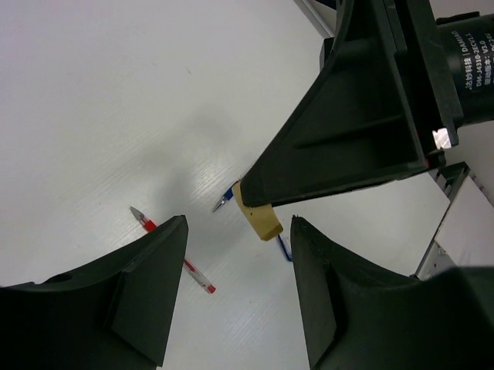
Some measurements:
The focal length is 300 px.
Prompt: Would a 100 millimeters forward shift leave the gripper's fingertips short of the red pen at pixel column 208, row 287?
Response: no

Prompt: For moving the beige eraser at pixel column 263, row 219 to the red pen at pixel column 208, row 287, state the direction in the image: up or down.
Response: down

Prompt: So in this frame, is the beige eraser at pixel column 263, row 219 off to the left or the right of the gripper?
Response: right

Prompt: Should the robot move its gripper left or right to line up with the red pen at pixel column 208, row 287?
Response: left

